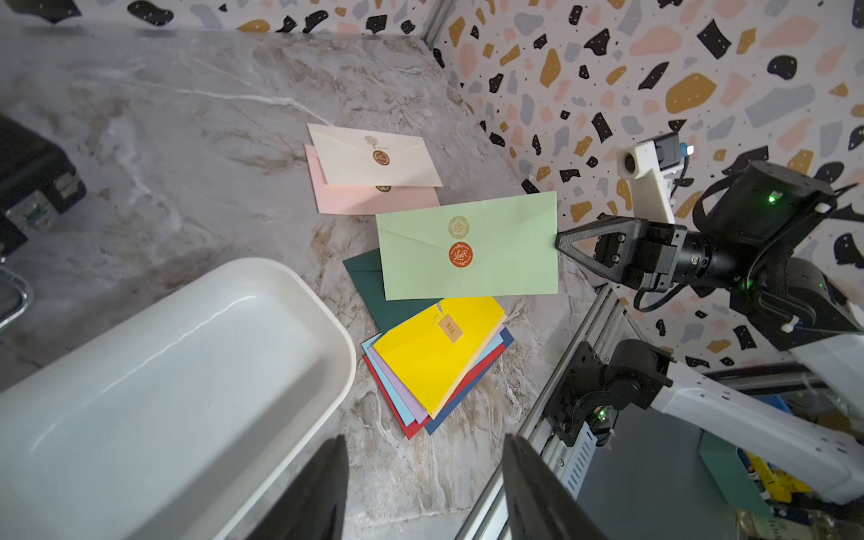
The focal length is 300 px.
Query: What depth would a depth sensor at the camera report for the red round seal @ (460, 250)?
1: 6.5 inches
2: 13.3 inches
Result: 2
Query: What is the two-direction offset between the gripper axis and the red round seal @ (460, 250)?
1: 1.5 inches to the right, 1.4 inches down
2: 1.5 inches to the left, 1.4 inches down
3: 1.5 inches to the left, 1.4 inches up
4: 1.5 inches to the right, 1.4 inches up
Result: 1
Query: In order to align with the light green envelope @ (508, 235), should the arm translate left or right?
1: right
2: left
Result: 1
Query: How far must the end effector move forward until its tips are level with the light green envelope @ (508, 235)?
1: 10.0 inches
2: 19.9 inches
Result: 1
